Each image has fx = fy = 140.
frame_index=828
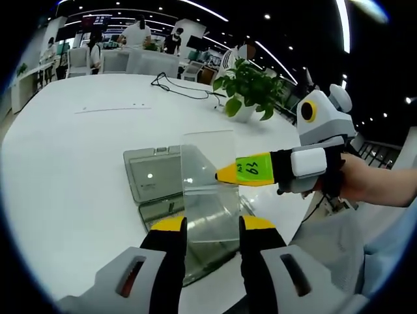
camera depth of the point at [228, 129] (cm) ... 54.4
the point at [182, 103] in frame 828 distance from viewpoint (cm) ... 57.3
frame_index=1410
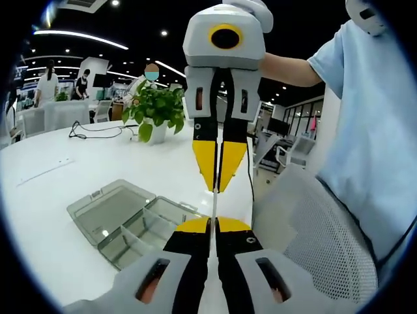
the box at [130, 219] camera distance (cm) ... 16.8
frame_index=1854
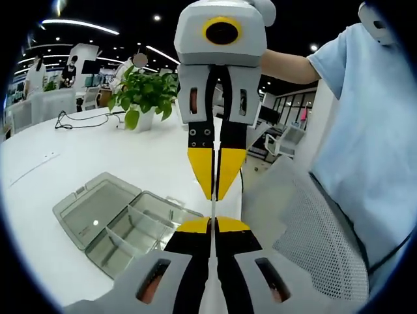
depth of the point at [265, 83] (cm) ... 511.2
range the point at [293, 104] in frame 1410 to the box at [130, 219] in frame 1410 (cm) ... 658.5
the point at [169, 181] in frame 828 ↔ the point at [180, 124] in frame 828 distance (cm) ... 25.5
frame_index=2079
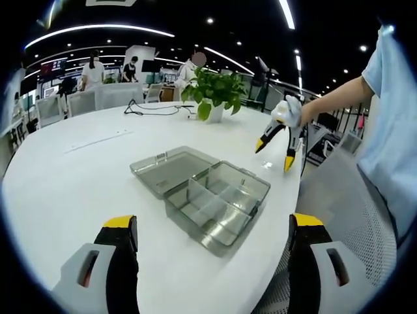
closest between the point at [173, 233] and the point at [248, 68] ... point at [173, 233]
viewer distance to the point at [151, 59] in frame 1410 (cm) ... 366.3
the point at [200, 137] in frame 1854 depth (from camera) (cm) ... 11.2
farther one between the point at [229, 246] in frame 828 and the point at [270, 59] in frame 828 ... point at [270, 59] in frame 828
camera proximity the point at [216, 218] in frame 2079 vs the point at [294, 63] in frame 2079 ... point at [216, 218] in frame 2079
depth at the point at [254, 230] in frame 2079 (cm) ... 20.1
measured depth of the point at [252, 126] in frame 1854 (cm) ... 11.2
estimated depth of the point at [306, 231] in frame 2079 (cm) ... 6.6
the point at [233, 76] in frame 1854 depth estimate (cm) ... 11.0
